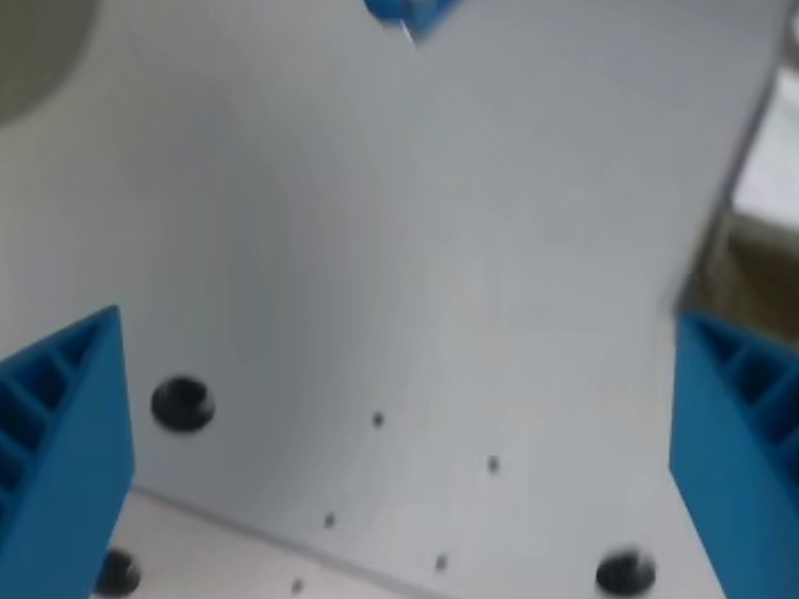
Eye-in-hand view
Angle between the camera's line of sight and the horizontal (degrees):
67°
